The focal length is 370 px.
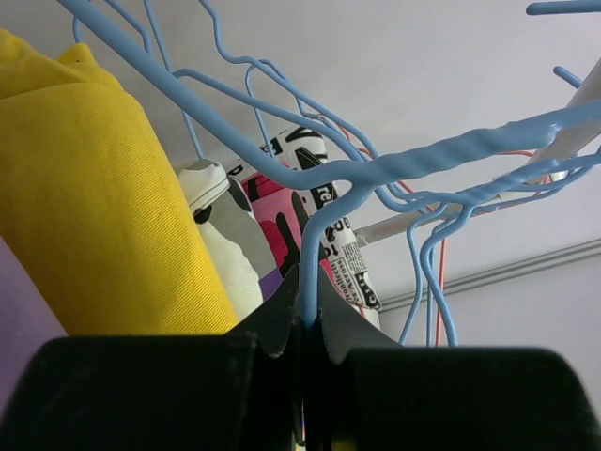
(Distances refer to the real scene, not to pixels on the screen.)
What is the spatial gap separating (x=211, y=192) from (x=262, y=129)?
8.83 inches

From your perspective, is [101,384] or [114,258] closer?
[101,384]

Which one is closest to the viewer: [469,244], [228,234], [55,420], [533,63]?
[55,420]

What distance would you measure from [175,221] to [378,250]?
71.8 cm

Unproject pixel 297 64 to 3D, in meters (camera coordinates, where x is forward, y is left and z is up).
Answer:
(0.459, 0.010, 0.203)

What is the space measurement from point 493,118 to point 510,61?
95mm

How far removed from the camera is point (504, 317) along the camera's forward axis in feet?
3.140

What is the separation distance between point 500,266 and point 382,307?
36.0 cm

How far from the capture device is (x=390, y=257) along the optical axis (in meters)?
0.905

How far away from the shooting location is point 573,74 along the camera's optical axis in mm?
480

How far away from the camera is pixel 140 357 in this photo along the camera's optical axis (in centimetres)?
3.3

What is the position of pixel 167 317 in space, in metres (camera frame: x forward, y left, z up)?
(0.191, 0.072, -0.048)

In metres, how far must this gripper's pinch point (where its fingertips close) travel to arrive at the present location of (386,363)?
0.117

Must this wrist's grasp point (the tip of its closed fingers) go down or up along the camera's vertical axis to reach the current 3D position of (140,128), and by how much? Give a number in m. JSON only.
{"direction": "up", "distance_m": 0.075}

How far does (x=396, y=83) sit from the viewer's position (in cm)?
49.1

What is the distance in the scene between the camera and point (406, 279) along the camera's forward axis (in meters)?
1.019

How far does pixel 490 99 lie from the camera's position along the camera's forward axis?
1.709 ft

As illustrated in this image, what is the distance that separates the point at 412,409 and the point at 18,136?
0.245 m

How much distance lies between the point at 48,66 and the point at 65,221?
0.085 metres

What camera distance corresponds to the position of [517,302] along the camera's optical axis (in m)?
0.955

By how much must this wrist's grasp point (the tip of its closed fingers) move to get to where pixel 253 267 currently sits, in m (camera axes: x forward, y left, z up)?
(0.116, 0.039, -0.011)

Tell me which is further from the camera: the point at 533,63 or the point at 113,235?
the point at 533,63

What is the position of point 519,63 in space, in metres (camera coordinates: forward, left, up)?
(0.476, -0.281, 0.213)

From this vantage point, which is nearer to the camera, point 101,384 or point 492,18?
point 101,384

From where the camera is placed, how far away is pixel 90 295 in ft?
0.649

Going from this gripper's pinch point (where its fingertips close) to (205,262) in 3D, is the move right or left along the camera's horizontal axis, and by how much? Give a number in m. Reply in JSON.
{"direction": "left", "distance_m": 0.057}

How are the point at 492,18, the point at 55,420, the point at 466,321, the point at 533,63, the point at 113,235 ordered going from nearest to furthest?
the point at 55,420, the point at 113,235, the point at 492,18, the point at 533,63, the point at 466,321
